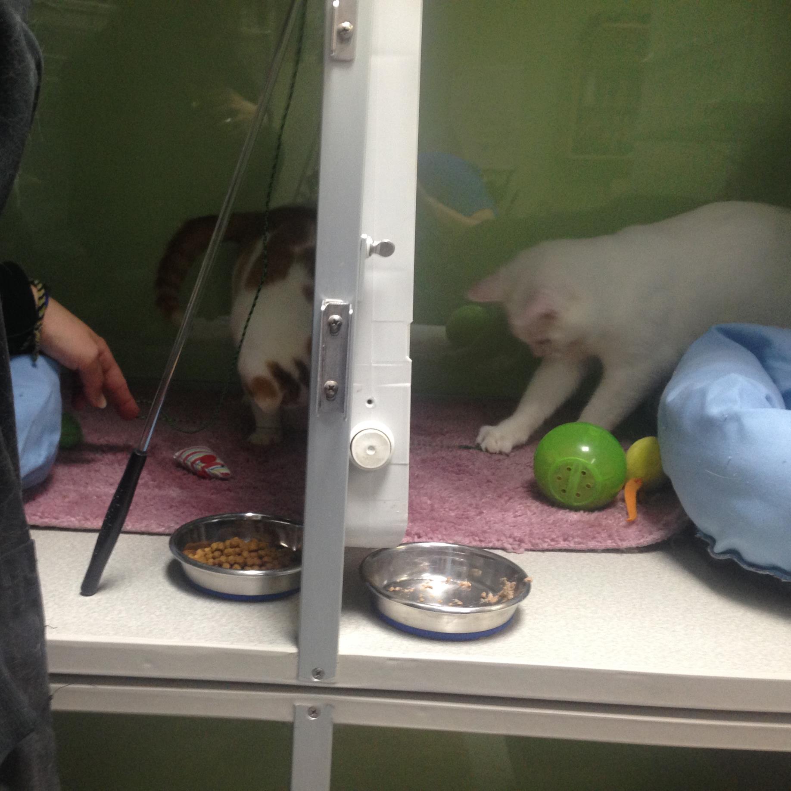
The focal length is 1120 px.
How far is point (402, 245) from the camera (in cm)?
87.3
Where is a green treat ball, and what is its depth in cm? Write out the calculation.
Location: (580, 466)
Edges: (535, 455), (627, 478)
Apparent span = √((627 − 535)² + (478 − 455)²) = 95 px
True span ≈ 9.9 cm
Depth = focal length × true span / apparent span = 1120 × 9.9 / 95 = 116.7 cm
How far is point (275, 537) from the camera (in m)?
1.077
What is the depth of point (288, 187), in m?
1.407
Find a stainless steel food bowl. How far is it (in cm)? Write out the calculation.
Location: (443, 590)
Edges: (361, 575), (523, 598)
Apparent span = √((523 − 361)² + (598 − 575)²) = 164 px
True span ≈ 14.7 cm
Depth = focal length × true span / apparent span = 1120 × 14.7 / 164 = 100.4 cm
